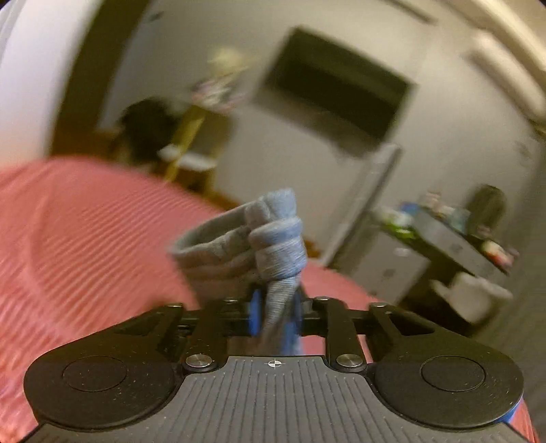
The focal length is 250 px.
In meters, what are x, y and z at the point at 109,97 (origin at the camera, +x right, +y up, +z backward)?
(-1.653, 1.300, -1.963)

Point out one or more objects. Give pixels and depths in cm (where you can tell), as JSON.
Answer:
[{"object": "pants", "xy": [269, 245]}, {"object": "bedspread", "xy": [85, 238], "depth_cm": 32.6}]

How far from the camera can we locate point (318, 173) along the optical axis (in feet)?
6.132

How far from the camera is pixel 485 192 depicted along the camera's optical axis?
1.503m

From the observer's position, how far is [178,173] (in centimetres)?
173.5

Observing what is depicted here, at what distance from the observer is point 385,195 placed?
171.7cm

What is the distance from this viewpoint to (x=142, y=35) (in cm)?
172.4

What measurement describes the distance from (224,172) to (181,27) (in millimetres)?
1446

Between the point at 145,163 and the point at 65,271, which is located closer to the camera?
the point at 65,271

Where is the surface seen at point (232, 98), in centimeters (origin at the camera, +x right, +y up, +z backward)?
(-27.1, 86.7, -157.5)

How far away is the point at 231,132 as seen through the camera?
1901 mm

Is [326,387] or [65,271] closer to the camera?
[326,387]

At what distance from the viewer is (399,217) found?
1.661 metres

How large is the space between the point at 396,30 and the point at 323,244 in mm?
1791

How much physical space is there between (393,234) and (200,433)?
1582 mm

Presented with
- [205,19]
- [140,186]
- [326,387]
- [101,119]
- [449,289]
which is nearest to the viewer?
[326,387]

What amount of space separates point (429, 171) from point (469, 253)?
659mm

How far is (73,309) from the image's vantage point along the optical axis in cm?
22.9
